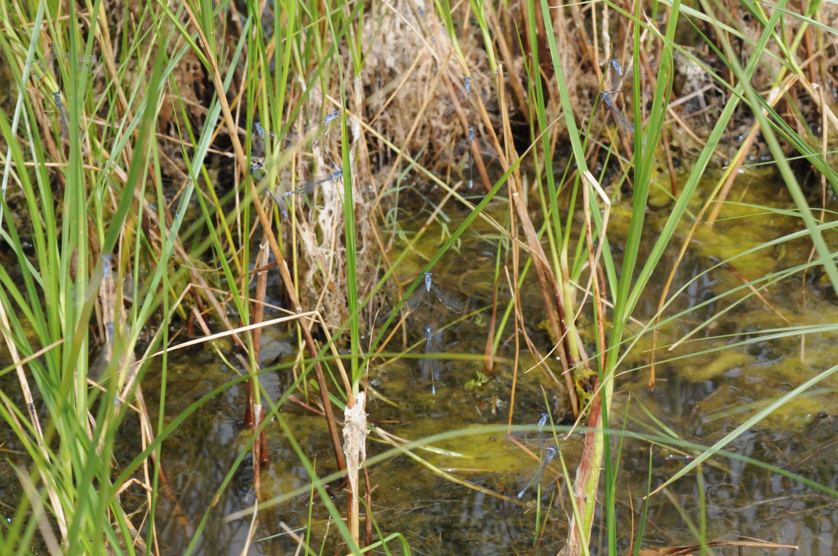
lens-to-pair of mating damselflies at <413, 305> distance ... 460 mm
the spot at <795, 302> distance from viewpoint ... 539 mm
lens-to-spot at <780, 356> distance ... 509 mm
camera-to-damselfly at <430, 363> distance ... 508 mm
the spot at <781, 427> range from camera ... 467 mm
estimated depth of the spot at <784, 293> ... 547 mm
Distance (the pair of mating damselflies at <413, 305>, the damselfly at <430, 363>) ... 59 mm
